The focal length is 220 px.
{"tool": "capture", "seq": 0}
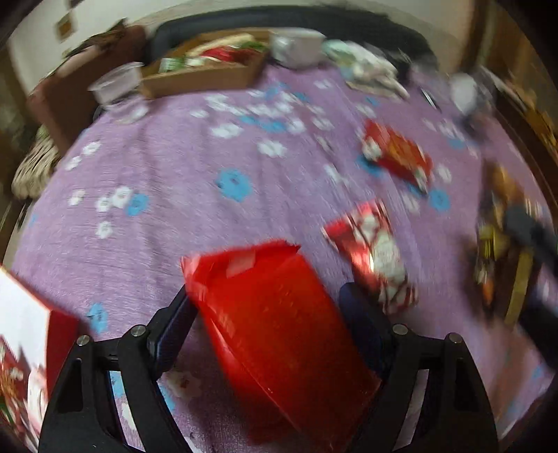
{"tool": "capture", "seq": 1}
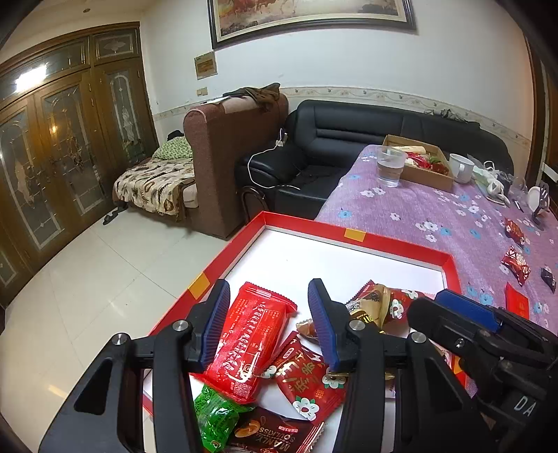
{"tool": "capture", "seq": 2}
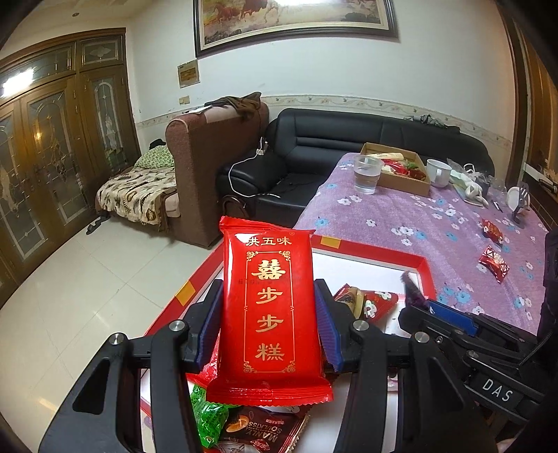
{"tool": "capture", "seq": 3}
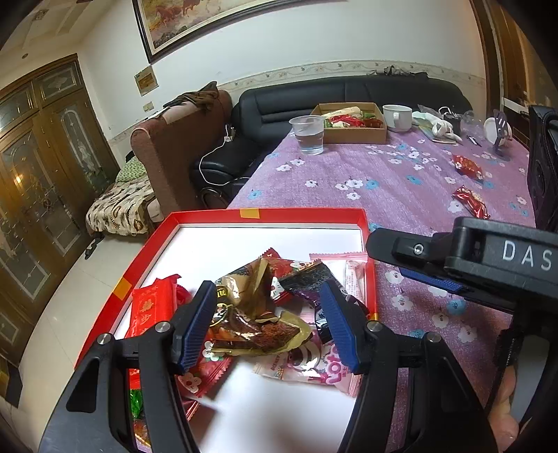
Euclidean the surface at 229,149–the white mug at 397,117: 112.0 cm
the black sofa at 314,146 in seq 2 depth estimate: 147.3 cm
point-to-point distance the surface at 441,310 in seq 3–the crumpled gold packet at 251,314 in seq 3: 16.9 cm
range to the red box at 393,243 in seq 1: 22.4 cm
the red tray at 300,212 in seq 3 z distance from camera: 24.1 cm
